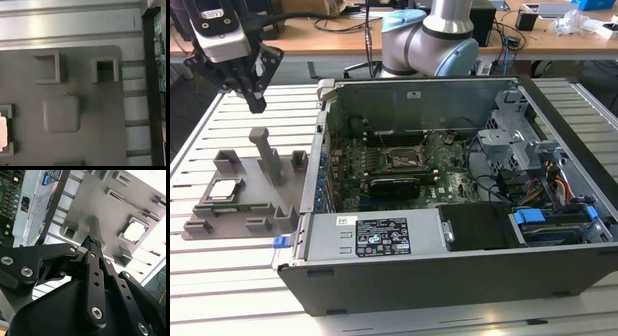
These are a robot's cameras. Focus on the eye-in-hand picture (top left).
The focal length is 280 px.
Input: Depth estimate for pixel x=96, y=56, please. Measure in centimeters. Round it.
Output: Maybe 37 cm.
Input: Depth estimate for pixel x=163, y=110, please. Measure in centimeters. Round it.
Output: Maybe 34 cm.
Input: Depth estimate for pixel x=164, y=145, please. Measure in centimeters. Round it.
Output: Maybe 35 cm.
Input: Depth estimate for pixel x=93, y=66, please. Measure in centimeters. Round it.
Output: Maybe 33 cm.
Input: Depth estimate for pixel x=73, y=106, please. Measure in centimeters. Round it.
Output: Maybe 23 cm.
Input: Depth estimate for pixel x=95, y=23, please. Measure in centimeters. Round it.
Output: Maybe 37 cm.
